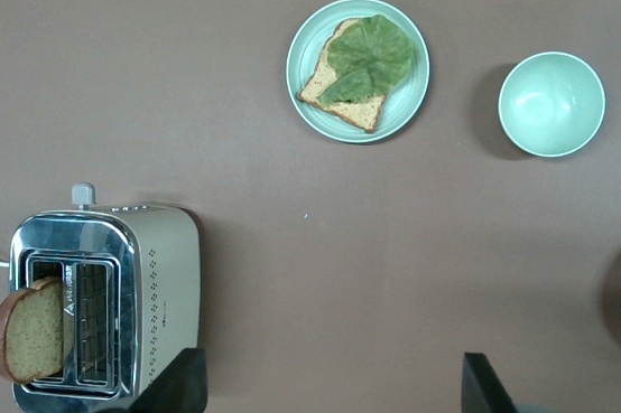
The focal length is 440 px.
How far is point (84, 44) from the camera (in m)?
0.647
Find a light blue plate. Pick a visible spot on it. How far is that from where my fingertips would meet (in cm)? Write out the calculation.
Where the fingertips would meet: at (334, 375), depth ≈ 16.4 cm
Light blue plate: at (405, 100), depth ≈ 61.3 cm
Forward = object depth − fingertip depth = 61.3 − 16.4 = 44.9 cm
Right of the fingertips ≈ 7.1 cm
Down from the fingertips ≈ -22.0 cm
Straight-line distance = √(forward² + right² + down²) = √(44.9² + 7.1² + (-22.0)²) = 50.5 cm
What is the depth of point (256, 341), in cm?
65.1
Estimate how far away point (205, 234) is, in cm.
64.9
